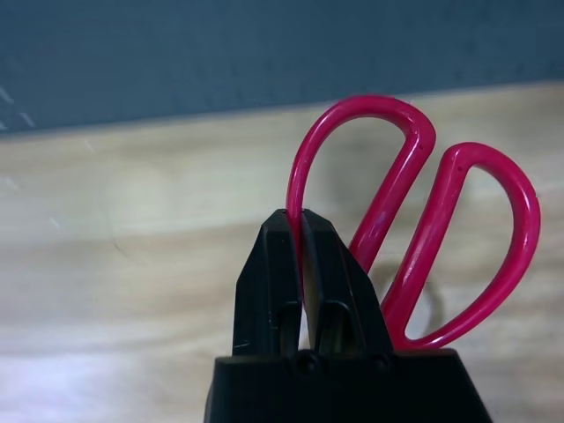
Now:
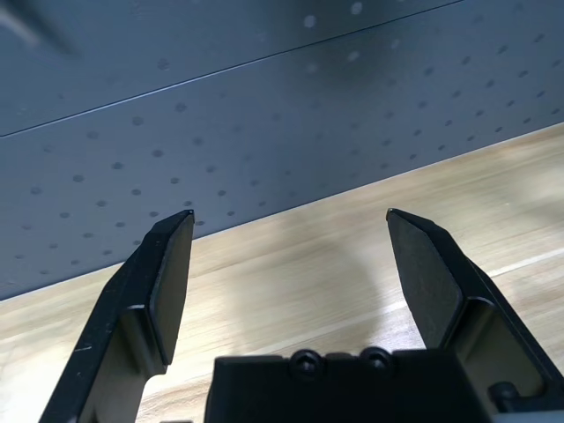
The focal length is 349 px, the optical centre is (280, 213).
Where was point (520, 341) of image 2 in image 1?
on the gripper
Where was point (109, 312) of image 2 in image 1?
on the gripper
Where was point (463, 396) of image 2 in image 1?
on the gripper
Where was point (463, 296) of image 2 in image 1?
on the gripper
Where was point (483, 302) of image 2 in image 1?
on the gripper
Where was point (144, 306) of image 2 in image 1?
on the gripper
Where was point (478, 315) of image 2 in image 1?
on the gripper
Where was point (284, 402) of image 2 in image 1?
on the gripper
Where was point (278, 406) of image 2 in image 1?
on the gripper
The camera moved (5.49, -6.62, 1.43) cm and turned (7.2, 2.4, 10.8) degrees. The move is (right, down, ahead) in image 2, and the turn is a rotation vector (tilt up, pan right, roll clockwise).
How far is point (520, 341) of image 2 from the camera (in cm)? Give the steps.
Match in image 1: it moves with the camera, so can't triangulate
Estimated depth: about 7.0 cm
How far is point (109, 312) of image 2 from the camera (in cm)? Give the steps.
Match in image 1: it moves with the camera, so can't triangulate
Estimated depth: about 7.2 cm
